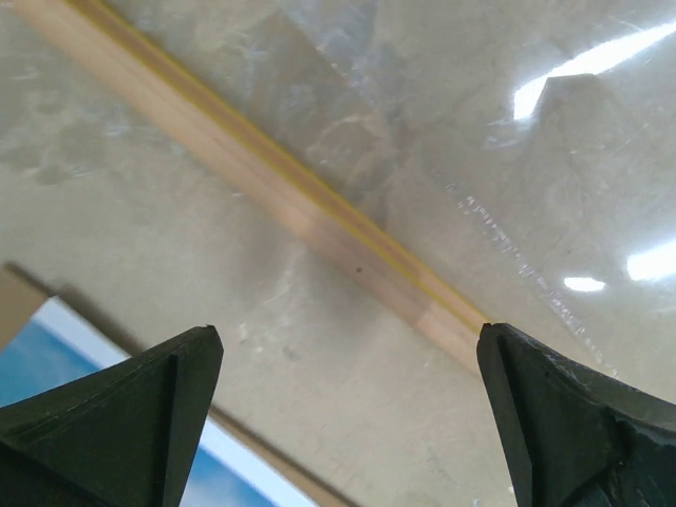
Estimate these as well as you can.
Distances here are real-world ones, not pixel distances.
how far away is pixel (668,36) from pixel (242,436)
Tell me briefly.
The distance from pixel (242,436) to pixel (668,36) is 25.2 centimetres.
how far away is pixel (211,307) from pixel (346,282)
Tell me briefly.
The distance from pixel (346,282) to pixel (211,307) is 6.1 centimetres.
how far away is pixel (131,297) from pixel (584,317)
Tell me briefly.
The distance from pixel (584,317) to pixel (131,297) is 20.3 centimetres.
